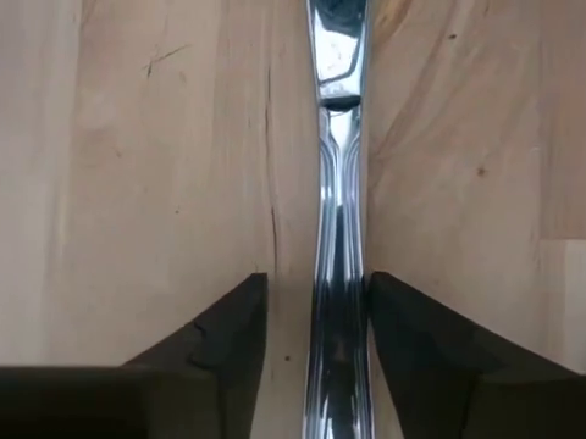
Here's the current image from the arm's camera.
### Estimate the real-world distance between the point at (513, 162) and the point at (386, 261). (Unit: mm)
36 mm

### Estimate the real-world distance between the point at (425, 95) and the point at (575, 277). (Unit: mm)
53 mm

### Estimate the real-world distance between the point at (424, 420) and the point at (230, 392). (Unit: mm)
38 mm

